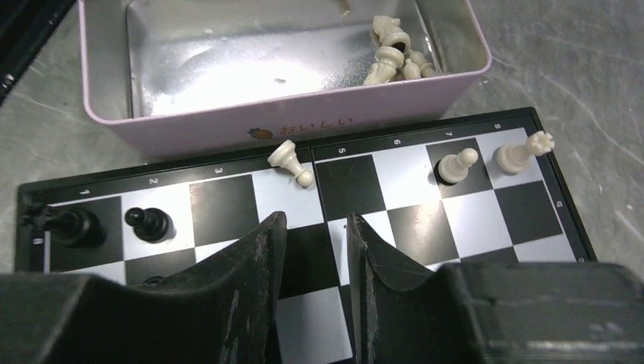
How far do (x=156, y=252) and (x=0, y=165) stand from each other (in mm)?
103

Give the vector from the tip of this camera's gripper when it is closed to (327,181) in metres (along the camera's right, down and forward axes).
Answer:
(0.006, -0.018, 0.023)

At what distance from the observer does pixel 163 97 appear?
191 millimetres

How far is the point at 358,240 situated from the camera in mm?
103

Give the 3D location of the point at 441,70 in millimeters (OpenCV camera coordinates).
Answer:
(75, -72, 215)

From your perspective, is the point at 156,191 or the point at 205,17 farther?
the point at 205,17

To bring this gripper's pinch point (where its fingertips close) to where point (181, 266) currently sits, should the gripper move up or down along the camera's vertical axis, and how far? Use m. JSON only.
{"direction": "down", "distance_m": 0.021}

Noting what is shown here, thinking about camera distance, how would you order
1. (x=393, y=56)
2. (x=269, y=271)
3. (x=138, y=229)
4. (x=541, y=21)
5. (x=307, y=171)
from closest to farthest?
(x=269, y=271), (x=138, y=229), (x=307, y=171), (x=393, y=56), (x=541, y=21)

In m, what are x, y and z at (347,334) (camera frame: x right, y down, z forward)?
(0.009, 0.071, 0.152)

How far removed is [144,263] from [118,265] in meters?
0.01

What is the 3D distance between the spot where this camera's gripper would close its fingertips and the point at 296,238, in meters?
0.02

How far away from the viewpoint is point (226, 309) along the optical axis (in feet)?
0.21

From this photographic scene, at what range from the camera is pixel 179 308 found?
4.6 cm

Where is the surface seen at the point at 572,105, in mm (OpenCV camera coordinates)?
(169, -52, 225)

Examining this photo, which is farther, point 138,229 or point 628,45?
point 628,45

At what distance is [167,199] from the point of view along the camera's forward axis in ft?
0.53

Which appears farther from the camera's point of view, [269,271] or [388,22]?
[388,22]

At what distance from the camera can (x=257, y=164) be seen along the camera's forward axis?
0.17 meters

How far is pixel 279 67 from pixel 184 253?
0.403 ft

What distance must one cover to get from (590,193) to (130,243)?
0.27m

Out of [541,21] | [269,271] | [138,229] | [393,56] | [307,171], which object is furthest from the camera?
[541,21]

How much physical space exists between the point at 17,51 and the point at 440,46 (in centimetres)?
25.1

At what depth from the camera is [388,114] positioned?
18.3 cm

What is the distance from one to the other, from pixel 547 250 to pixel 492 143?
0.07 m

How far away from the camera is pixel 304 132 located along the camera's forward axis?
0.18 m

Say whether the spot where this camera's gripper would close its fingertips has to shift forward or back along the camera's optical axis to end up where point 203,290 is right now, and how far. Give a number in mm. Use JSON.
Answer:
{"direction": "back", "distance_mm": 92}

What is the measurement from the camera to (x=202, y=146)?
17.0 centimetres
